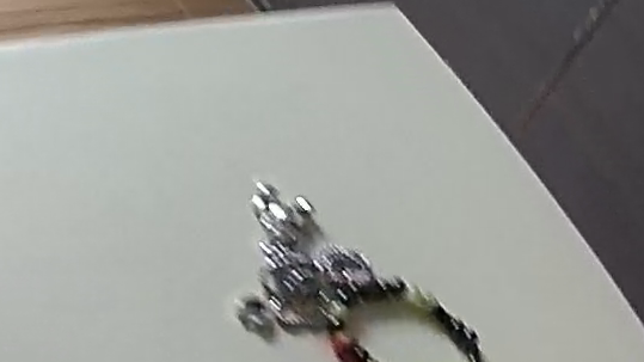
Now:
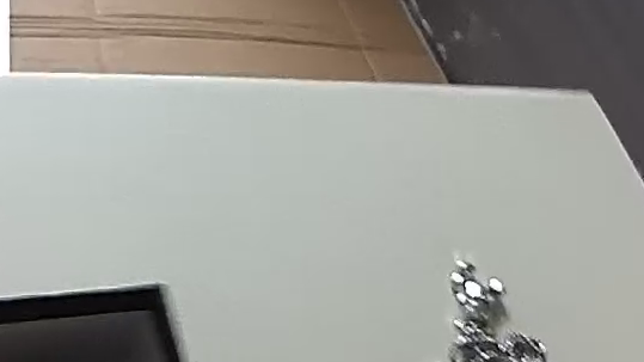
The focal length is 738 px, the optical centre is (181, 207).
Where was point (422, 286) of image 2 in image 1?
[227, 221]
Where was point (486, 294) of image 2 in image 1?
[294, 214]
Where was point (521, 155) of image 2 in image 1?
[321, 75]
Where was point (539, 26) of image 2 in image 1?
out of view
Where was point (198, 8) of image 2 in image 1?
[16, 3]
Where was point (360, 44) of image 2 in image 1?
[183, 13]
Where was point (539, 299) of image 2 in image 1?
[356, 212]
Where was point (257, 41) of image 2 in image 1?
[78, 26]
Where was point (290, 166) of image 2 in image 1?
[69, 120]
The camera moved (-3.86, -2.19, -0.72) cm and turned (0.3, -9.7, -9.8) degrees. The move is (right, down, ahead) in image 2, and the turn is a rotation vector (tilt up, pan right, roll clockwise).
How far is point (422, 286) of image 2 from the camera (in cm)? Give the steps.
Same point in image 1: (227, 221)
Lens distortion: too large to triangulate
Estimated depth: about 31.6 cm
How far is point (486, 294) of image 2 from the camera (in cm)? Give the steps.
Same point in image 1: (294, 214)
Lens distortion: too large to triangulate
Estimated depth: about 31.7 cm
